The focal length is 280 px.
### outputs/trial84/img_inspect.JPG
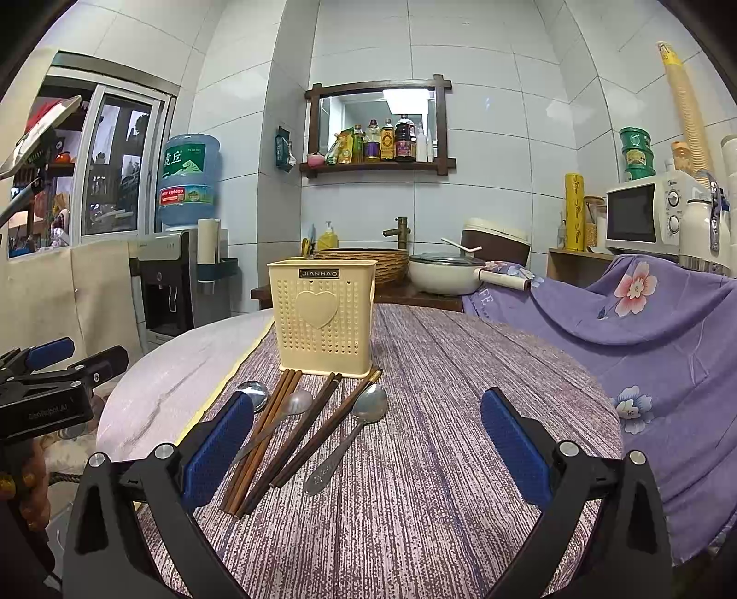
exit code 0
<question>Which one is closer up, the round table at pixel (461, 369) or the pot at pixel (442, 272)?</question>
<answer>The round table.</answer>
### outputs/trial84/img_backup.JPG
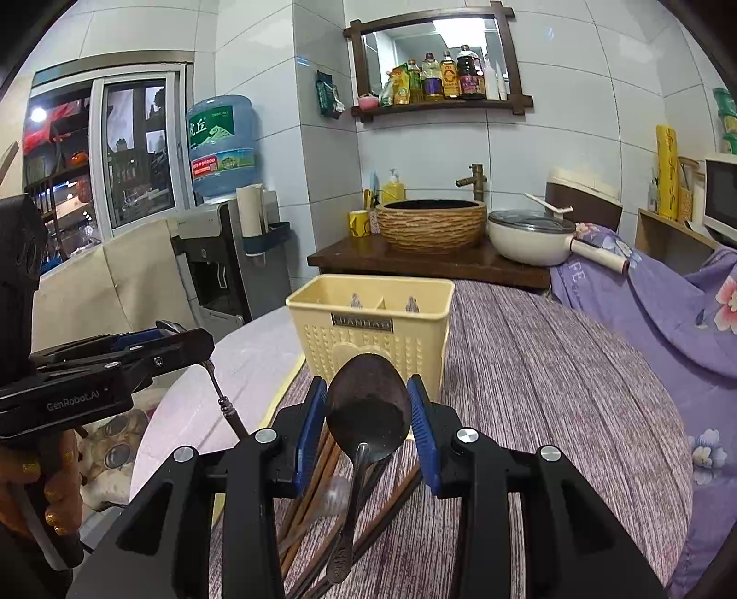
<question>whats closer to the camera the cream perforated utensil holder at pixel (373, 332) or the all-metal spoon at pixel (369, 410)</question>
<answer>The all-metal spoon.</answer>
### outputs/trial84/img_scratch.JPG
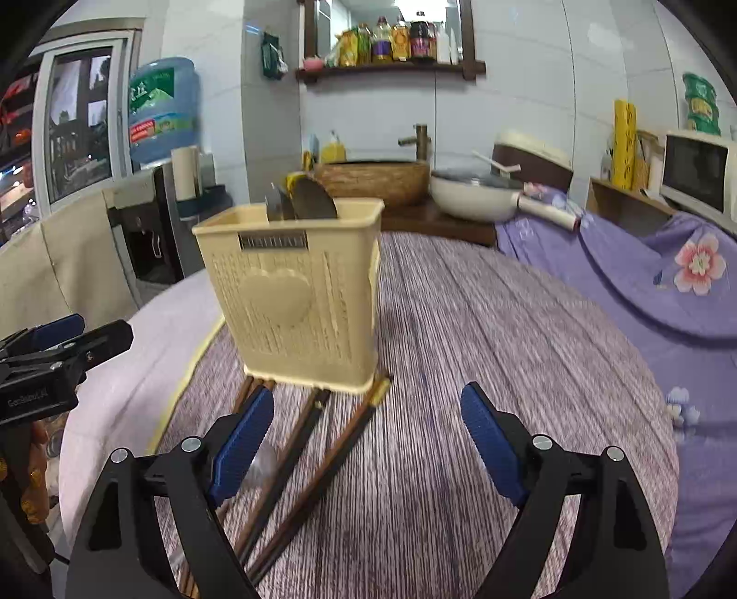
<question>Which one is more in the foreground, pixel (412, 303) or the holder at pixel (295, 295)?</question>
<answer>The holder at pixel (295, 295).</answer>
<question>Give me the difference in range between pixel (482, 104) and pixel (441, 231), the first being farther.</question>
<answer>0.118 m.</answer>
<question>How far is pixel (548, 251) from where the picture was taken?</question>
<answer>0.596 m.</answer>
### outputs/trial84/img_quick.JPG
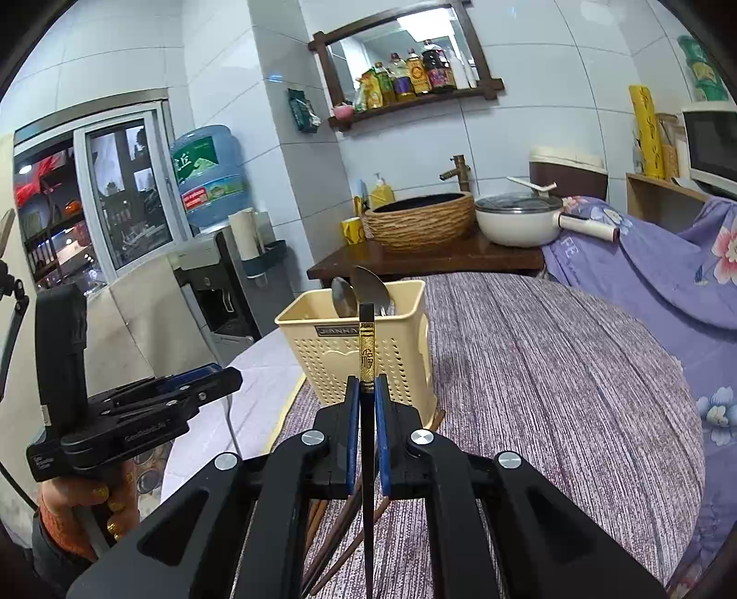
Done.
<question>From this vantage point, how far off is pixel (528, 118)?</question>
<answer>0.782 m.</answer>
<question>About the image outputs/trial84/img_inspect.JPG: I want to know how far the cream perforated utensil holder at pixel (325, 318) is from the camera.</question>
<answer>0.362 m.</answer>
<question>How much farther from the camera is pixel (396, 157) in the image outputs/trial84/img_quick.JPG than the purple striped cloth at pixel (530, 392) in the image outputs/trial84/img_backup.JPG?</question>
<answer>0.791 m.</answer>
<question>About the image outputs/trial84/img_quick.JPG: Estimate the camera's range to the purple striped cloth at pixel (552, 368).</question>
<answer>0.309 m.</answer>
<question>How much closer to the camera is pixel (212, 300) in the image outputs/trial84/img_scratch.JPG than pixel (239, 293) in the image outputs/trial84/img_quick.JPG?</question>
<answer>0.549 m.</answer>
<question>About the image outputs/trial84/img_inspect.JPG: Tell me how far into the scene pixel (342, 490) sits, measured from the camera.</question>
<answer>0.187 m.</answer>
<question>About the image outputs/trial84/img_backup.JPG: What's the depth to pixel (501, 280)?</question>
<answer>0.704 m.</answer>
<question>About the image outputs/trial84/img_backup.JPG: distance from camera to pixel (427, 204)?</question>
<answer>1.046 m.</answer>
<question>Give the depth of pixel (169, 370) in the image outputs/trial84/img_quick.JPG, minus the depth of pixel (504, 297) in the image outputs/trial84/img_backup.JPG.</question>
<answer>0.405 m.</answer>
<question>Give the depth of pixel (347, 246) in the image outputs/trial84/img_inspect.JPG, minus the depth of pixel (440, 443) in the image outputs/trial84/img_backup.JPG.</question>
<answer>1.316 m.</answer>
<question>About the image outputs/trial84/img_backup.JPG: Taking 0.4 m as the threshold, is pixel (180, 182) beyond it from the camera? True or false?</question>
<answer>True.</answer>
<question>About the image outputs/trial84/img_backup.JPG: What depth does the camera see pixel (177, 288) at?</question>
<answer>0.972 m.</answer>
